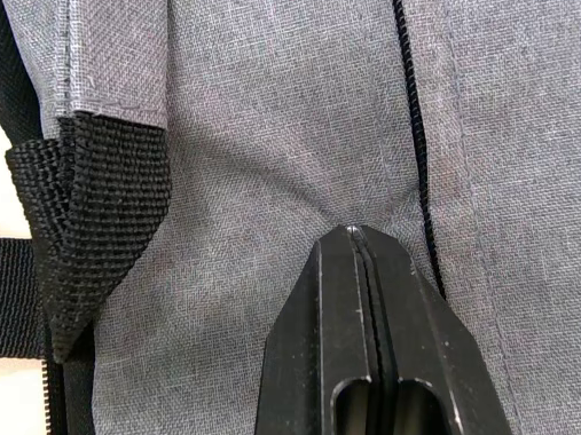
(1) Let me know the depth of point (379, 28).
(A) 19.8 cm (B) 43.4 cm (C) 9.0 cm
Solution: (C)
(2) Report the depth value at point (70, 286).
(A) 8.1 cm (B) 4.1 cm
Solution: (A)
(3) Determine the distance from point (484, 20) to point (70, 286).
(A) 3.6 cm (B) 5.9 cm (C) 9.5 cm (D) 15.3 cm
Solution: (C)
(4) Where along the depth axis is point (214, 17), counting from the camera?
(A) 28.0 cm (B) 16.4 cm (C) 9.6 cm (D) 5.6 cm
Solution: (C)
(5) Determine whether point (218, 390) is positioned at a distance of less than 5.7 cm from the camera.
(A) No (B) Yes
Solution: (A)
(6) Estimate depth: point (516, 236).
(A) 8.9 cm (B) 4.6 cm
Solution: (A)
(7) Compute the depth of point (484, 20) in camera coordinates.
(A) 12.5 cm (B) 8.8 cm
Solution: (B)
